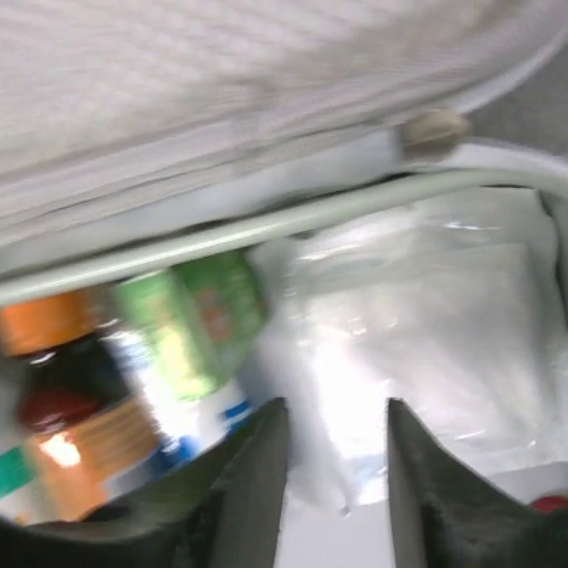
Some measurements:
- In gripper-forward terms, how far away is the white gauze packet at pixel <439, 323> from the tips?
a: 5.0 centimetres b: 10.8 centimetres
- a
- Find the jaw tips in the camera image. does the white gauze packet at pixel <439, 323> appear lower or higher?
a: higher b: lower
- a
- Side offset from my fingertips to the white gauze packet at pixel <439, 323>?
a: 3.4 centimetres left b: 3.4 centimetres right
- b
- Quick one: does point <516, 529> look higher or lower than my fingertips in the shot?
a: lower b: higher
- a
